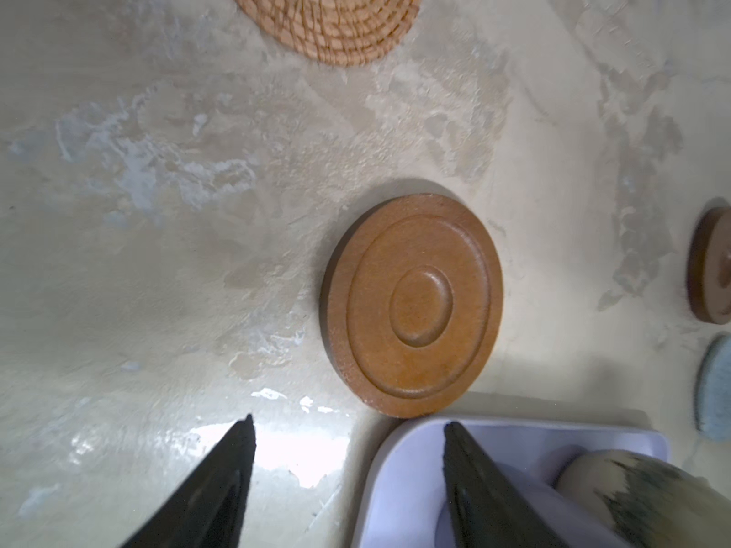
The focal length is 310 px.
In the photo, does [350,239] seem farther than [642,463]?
No

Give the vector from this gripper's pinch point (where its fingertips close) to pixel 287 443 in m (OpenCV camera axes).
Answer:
(-0.032, 0.028, 0.052)

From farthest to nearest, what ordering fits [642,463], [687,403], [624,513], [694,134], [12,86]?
[687,403], [694,134], [642,463], [624,513], [12,86]

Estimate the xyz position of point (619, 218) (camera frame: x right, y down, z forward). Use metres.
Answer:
(0.197, -0.041, 0.250)

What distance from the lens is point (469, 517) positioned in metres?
0.08

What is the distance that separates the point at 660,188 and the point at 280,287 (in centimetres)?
32.7

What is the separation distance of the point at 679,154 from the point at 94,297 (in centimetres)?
42.6

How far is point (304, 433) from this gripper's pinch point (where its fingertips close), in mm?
66

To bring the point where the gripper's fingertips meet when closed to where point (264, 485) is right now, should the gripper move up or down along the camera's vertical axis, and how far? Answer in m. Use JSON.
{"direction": "down", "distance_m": 0.045}

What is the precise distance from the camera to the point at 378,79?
15.0cm

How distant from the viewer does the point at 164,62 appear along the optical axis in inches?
4.34

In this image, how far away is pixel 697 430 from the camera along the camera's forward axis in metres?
0.35

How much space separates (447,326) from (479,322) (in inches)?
0.85

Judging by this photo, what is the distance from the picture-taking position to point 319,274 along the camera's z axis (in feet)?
0.48

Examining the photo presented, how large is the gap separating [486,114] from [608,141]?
12.2 centimetres

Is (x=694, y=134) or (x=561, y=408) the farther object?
(x=694, y=134)

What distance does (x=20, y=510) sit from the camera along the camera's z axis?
10.5 cm

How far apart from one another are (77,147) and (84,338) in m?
0.07

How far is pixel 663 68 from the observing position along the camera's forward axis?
0.26 meters

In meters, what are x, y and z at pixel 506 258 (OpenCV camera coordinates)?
(0.089, -0.010, 0.201)

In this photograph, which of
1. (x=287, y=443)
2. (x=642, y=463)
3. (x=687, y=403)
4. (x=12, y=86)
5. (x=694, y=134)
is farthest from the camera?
(x=687, y=403)

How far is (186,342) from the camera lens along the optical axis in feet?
0.41

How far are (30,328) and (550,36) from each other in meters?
0.30

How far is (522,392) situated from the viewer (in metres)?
0.22

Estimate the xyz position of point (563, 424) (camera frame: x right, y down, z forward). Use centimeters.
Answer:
(13.7, 9.7, 22.5)

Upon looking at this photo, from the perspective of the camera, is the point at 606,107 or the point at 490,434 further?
the point at 606,107

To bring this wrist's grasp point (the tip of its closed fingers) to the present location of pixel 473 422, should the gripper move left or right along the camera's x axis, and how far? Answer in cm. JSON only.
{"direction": "right", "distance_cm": 6.7}
